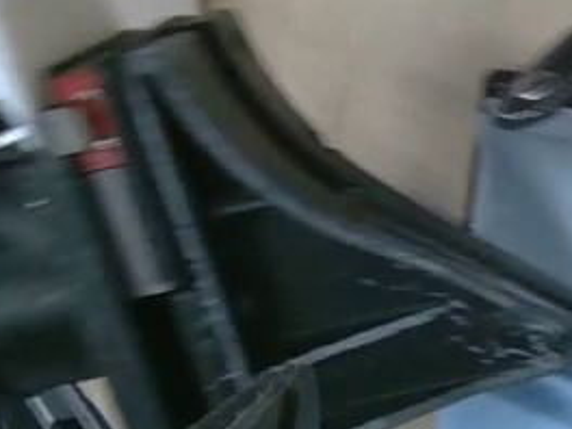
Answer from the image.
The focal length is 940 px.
Prompt: Seen from the camera, which is farther off, the spot at (495, 276) or the spot at (92, 412)?
Response: That would be the spot at (92, 412).

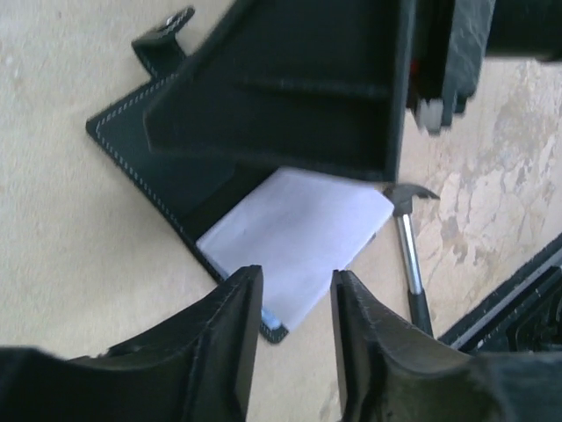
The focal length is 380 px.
Prompt: Seen from the camera, which is farther off, the spot at (513, 54) or the spot at (542, 241)?
Response: That would be the spot at (542, 241).

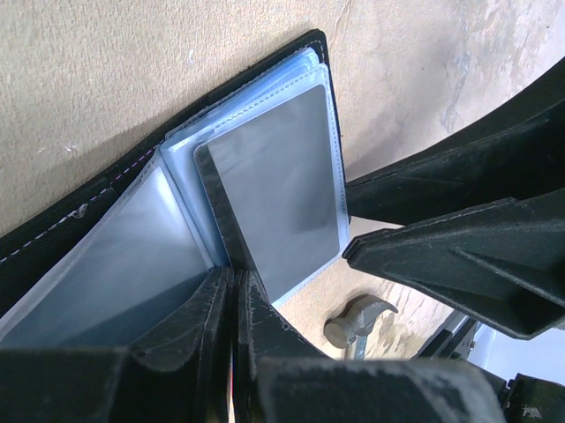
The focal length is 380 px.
Prompt: Seen from the camera, which is farther off, the spot at (33, 326) or the spot at (526, 172)?
Response: That would be the spot at (526, 172).

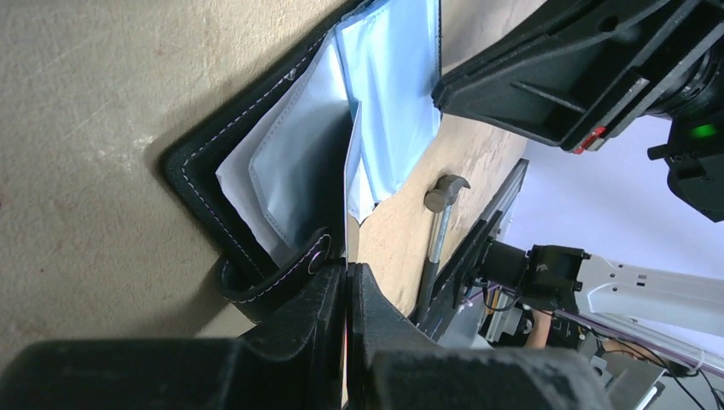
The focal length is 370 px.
Prompt: Seen from the camera, which is farther off, the spot at (222, 260) or the spot at (329, 150)?
Response: That would be the spot at (329, 150).

